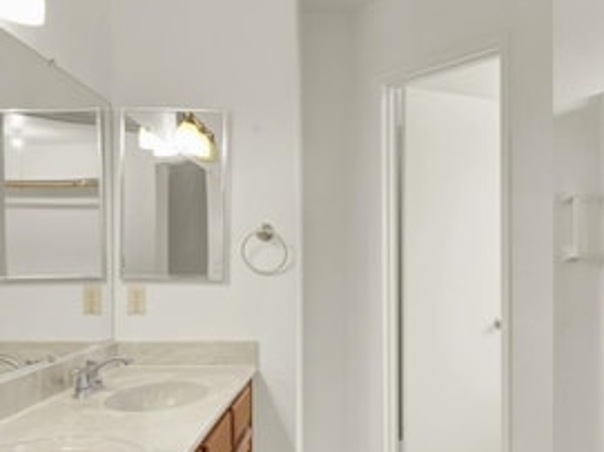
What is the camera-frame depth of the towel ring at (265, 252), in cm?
214.1
